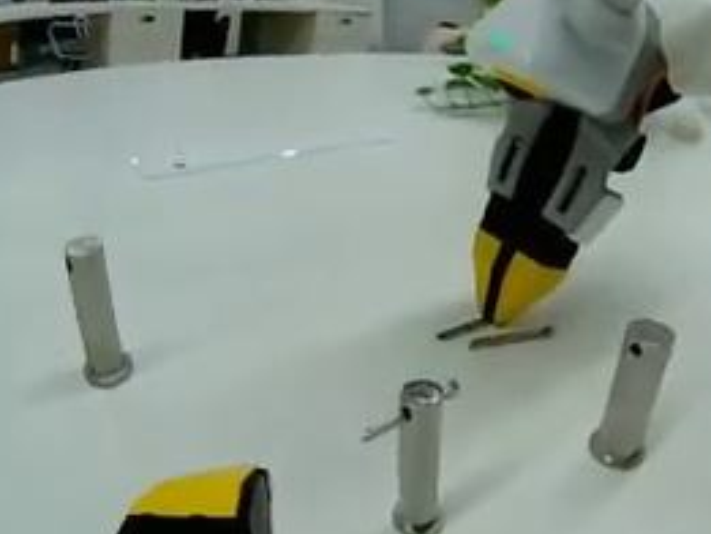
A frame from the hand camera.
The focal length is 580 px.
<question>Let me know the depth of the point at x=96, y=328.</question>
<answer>About 24.7 cm from the camera.</answer>
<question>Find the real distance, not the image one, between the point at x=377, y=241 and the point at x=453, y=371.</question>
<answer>Looks like 15.2 cm.</answer>
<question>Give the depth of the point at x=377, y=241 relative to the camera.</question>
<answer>It's 41.2 cm away.</answer>
